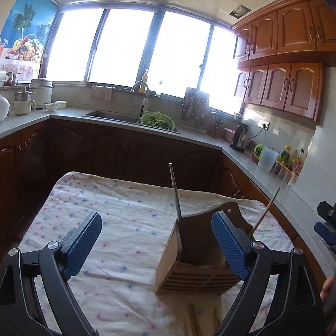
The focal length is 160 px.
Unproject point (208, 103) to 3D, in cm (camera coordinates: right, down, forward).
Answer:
(41.3, -64.0, 147.6)

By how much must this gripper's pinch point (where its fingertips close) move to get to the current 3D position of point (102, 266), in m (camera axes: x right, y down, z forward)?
(-0.107, 0.148, 0.106)

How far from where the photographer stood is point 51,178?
3.892 feet

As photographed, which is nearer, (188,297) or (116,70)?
(188,297)

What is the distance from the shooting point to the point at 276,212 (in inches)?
23.03

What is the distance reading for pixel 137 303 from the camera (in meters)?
0.190

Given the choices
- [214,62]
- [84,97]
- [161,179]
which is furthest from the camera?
[214,62]

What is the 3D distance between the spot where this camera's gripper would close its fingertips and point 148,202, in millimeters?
331

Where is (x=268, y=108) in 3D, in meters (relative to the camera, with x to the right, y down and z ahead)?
(0.969, -0.559, 1.234)

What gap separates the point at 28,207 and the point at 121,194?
1032 millimetres

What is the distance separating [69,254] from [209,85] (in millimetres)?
2019

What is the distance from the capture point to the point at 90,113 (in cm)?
121.9

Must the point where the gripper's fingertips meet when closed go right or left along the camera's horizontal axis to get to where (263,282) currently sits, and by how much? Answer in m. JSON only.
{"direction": "right", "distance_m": 0.053}

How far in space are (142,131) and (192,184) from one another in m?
0.600

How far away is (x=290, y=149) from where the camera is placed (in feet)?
3.381

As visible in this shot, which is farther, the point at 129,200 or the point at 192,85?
the point at 192,85

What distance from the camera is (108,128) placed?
108.3cm

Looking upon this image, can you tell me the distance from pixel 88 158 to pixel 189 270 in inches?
47.33

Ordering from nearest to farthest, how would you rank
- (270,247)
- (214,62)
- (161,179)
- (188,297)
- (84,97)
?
(188,297)
(270,247)
(161,179)
(84,97)
(214,62)

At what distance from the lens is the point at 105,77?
5.040ft

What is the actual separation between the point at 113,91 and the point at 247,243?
1.710 meters

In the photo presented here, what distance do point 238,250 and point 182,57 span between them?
1.976m

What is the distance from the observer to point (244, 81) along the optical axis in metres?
1.376

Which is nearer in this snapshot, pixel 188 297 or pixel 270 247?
pixel 188 297

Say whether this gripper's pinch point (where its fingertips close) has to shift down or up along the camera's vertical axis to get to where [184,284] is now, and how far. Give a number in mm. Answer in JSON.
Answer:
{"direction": "down", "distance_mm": 146}

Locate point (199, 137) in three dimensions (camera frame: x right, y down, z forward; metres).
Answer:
(0.273, -0.264, 1.338)

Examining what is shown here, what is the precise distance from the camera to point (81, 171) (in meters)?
1.197
